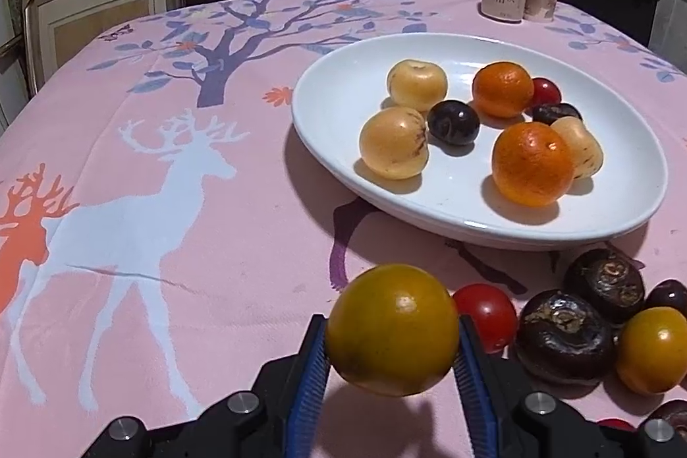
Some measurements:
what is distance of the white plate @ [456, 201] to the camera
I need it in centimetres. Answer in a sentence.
From the viewpoint of this photo, the white plate @ [456, 201] is 22.2 cm away.

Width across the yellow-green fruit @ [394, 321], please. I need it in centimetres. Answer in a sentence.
A gripper closing on the yellow-green fruit @ [394, 321] needs an opening of about 3.5 cm.

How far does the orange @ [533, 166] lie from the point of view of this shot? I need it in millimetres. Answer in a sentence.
The orange @ [533, 166] appears at a camera distance of 199 mm.

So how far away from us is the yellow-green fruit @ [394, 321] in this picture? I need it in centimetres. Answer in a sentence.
The range from the camera to the yellow-green fruit @ [394, 321] is 9.6 cm.

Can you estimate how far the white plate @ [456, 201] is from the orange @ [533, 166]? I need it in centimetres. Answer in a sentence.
The distance of the orange @ [533, 166] from the white plate @ [456, 201] is about 4.7 cm.

